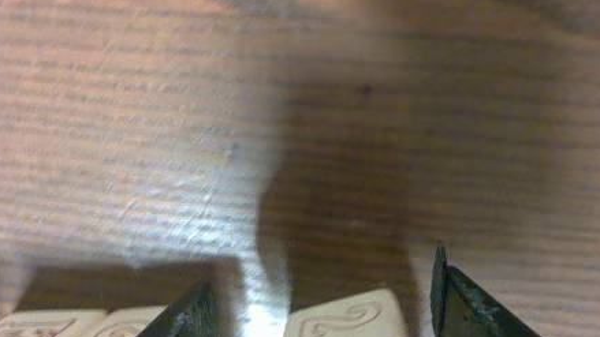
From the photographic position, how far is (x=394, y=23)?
11.4 centimetres

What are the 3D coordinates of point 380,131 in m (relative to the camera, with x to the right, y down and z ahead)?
(0.021, -0.010, 0.116)

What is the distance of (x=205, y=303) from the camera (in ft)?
0.28

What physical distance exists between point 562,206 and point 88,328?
12.7cm

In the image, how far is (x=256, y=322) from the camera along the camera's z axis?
12.4cm

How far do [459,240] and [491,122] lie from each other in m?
0.03

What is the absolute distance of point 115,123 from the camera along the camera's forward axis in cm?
12.3

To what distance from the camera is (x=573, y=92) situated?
111 millimetres

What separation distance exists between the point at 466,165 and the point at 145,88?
8.9 centimetres

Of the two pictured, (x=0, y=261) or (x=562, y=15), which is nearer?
(x=562, y=15)

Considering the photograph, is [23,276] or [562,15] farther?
[23,276]

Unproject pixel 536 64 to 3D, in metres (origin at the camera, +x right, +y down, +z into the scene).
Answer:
(0.061, -0.027, 0.111)

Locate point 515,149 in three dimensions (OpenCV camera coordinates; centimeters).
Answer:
(5.7, -0.5, 11.3)

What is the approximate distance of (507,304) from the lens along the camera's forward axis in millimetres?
117

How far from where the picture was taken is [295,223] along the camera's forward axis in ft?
0.40

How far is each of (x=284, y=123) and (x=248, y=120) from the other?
0.033 ft

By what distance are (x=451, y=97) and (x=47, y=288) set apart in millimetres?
124

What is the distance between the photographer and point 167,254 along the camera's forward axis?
0.12 m

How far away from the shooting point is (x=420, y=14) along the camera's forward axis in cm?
11.3
